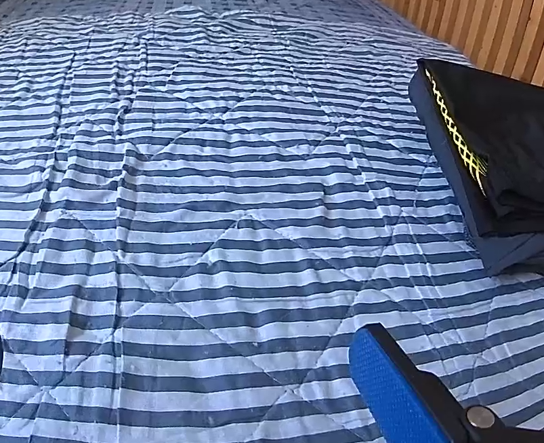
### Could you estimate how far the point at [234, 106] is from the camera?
44.6 cm

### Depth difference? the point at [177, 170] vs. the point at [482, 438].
28.7 cm

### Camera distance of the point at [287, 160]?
38.8 cm

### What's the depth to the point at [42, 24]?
59.8 cm

